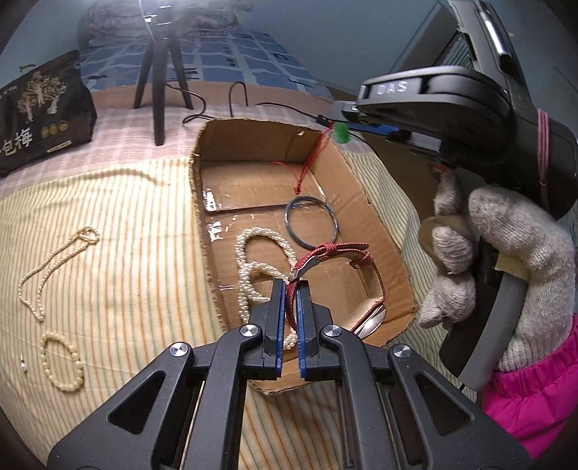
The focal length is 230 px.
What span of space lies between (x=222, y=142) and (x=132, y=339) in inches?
9.09

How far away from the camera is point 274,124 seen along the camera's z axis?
25.2 centimetres

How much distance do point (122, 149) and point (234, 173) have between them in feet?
0.559

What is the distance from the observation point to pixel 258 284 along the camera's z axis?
0.205 meters

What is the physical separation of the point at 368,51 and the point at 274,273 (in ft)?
6.439

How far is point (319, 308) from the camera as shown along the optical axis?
96mm

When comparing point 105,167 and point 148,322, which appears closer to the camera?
point 148,322

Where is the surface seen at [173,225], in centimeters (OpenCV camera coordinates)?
(-11.7, -0.9, 21.0)

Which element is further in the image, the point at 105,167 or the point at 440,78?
the point at 105,167

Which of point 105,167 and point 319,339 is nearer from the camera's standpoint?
point 319,339

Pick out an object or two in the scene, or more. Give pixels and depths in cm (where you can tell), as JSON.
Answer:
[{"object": "thick pearl necklace", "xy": [255, 266]}, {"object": "blue bangle", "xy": [312, 226]}, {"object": "pendant", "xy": [341, 133], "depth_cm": 17.0}, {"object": "bead bracelet", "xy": [63, 360]}, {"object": "red watch", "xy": [336, 254]}, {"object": "black snack bag", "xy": [39, 114]}]

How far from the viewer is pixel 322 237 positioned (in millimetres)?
263

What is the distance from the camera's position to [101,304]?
0.144m

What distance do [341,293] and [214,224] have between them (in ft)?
0.496

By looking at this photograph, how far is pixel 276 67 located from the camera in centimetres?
61.9

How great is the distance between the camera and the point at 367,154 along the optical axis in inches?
16.12

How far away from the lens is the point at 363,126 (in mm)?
157

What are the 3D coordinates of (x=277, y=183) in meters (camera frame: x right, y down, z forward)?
(-0.014, -0.064, 0.279)
